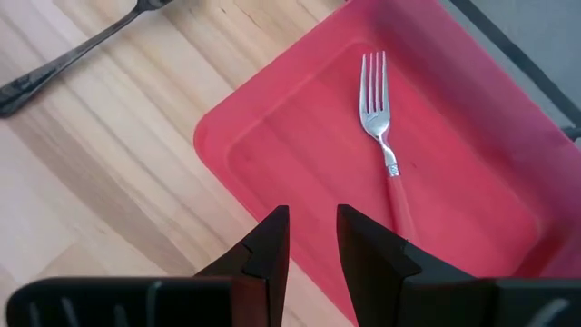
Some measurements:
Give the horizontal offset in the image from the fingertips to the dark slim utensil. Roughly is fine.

left by 213 mm

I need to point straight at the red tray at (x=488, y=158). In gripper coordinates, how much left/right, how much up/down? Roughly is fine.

right by 160 mm / down by 26 mm

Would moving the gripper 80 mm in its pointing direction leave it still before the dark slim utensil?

yep

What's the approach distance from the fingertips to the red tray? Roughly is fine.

140 mm

